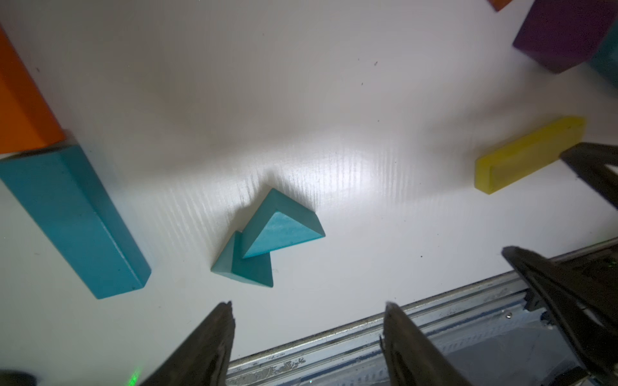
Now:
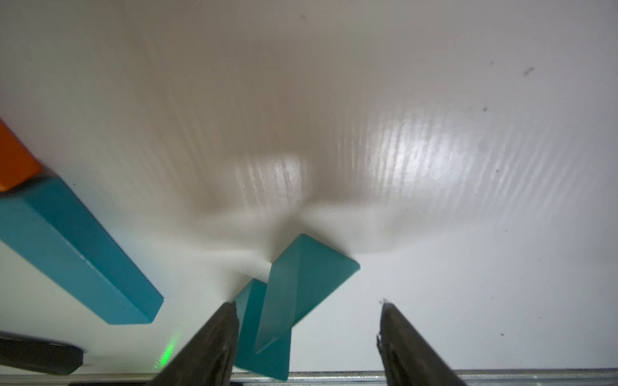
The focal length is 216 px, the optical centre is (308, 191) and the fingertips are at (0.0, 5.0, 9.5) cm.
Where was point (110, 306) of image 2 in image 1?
[106, 269]
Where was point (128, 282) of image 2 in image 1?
[125, 244]
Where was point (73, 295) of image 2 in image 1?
[70, 262]
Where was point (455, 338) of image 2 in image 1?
[394, 266]
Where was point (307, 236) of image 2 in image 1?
[278, 191]
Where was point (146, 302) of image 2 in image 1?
[139, 267]
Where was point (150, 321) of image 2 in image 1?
[142, 286]
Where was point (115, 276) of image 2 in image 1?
[116, 236]
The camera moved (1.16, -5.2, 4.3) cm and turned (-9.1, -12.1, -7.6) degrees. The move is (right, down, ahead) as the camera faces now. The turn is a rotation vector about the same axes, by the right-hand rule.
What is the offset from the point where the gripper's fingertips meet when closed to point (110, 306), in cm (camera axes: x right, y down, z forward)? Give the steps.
Same point in image 1: (106, 269)
Lens distortion: small
Corrected for the turn = (106, 269) rotated by (9.1, 12.1, 7.6) degrees = (178, 204)
Disparity in y = 204 - 306 = -102 px
Pixels from centre = 204 - 191 = 13 px
Depth = (focal length * move down - pixels from centre * move ahead) / disparity = (216 * (-5.2) - 13 * 4.3) / (-102) = (-1123.2 - 55.9) / (-102) = -1179.1 / (-102) = 11.6 cm
Right of the camera ~ -10.6 cm
Down from the camera ~ 5.8 cm
Offset = (right, down, depth) - fingertips = (-10.6, 5.8, 11.6) - (0.0, 5.0, 9.5) = (-10.6, 0.8, 2.1) cm
Between the fingers? no
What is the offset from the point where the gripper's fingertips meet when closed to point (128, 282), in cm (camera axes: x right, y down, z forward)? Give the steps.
Same point in image 1: (125, 244)
Lens distortion: small
Corrected for the turn = (125, 244) rotated by (9.1, 12.1, 7.6) degrees = (192, 186)
Disparity in y = 186 - 282 = -96 px
Pixels from centre = 186 - 191 = -5 px
Depth = (focal length * move down - pixels from centre * move ahead) / disparity = (216 * (-5.2) - (-5) * 4.3) / (-96) = (-1123.2 - (-21.5)) / (-96) = -1101.7 / (-96) = 11.5 cm
Right of the camera ~ -9.6 cm
Down from the camera ~ 4.5 cm
Offset = (right, down, depth) - fingertips = (-9.6, 4.5, 11.5) - (0.0, 5.0, 9.5) = (-9.6, -0.5, 2.0) cm
Between the fingers? no
